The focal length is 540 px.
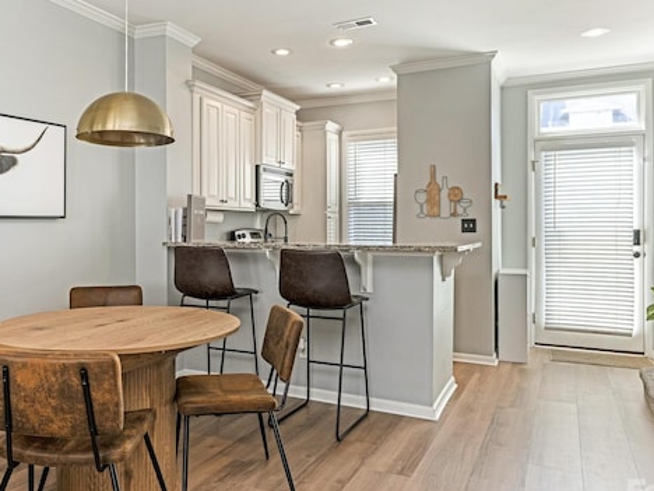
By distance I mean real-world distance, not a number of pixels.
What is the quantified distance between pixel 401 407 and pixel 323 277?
1024 mm

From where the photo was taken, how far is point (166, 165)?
4.10 metres

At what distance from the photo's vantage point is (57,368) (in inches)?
65.3

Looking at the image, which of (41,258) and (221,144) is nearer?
(41,258)

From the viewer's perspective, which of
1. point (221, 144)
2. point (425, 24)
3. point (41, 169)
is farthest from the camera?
point (221, 144)

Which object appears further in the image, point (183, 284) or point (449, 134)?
point (449, 134)

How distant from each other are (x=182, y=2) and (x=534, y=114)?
11.7ft

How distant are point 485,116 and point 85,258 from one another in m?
3.43

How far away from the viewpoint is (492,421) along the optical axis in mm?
3394

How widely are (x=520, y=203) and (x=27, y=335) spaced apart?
4.64 metres

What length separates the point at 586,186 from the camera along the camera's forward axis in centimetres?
528

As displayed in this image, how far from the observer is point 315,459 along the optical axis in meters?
2.84

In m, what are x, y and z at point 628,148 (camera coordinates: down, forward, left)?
(-0.91, 5.10, -2.83)

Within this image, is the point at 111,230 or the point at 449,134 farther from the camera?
the point at 449,134

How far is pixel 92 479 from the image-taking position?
2.23 m

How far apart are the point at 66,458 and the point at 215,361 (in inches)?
94.2

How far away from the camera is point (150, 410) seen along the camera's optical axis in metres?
2.17

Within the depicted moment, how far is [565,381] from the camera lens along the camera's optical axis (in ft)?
14.1

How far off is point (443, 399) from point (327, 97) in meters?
3.92

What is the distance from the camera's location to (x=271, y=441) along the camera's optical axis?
305cm

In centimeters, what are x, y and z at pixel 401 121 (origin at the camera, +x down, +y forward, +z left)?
(-117, 507, -70)

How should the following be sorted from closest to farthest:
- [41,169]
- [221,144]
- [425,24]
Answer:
[41,169]
[425,24]
[221,144]

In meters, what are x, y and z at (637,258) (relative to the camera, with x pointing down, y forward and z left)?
(0.11, 5.12, -2.92)
